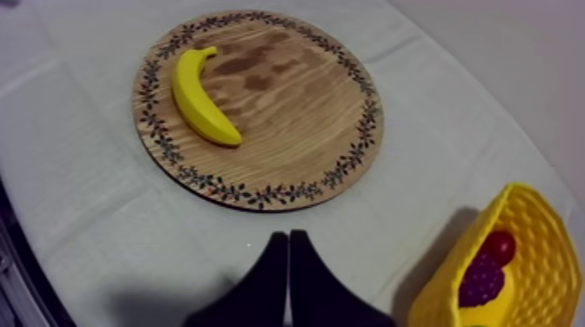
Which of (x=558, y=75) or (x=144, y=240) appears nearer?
(x=144, y=240)

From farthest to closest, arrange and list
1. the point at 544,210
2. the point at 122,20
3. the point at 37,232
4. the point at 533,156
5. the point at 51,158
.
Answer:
the point at 533,156, the point at 122,20, the point at 544,210, the point at 51,158, the point at 37,232

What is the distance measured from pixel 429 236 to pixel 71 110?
43.6cm

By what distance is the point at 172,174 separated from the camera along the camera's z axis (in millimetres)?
308

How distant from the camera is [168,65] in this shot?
0.370 metres

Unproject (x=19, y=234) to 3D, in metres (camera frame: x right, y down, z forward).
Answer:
(-0.277, 0.068, 0.241)

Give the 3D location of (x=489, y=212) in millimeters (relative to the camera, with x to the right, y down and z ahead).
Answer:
(183, 46, 291)

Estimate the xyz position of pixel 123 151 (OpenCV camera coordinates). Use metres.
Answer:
(-0.183, -0.014, 0.312)

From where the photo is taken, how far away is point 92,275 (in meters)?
0.250

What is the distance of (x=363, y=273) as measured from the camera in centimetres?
32.7

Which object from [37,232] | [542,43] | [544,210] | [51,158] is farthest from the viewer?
[542,43]

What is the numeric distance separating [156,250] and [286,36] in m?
0.325

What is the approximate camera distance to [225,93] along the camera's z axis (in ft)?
1.245

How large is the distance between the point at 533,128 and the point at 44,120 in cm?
74.5

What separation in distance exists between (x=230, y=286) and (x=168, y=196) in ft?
0.341

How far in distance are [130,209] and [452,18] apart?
0.592m

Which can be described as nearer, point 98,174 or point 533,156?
point 98,174

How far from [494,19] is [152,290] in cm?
63.8

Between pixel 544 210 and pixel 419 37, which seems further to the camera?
pixel 419 37

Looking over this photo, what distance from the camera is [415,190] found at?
392 mm

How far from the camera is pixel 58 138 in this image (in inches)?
11.59

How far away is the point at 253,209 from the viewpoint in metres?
0.314

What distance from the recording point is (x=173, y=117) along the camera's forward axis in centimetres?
34.0
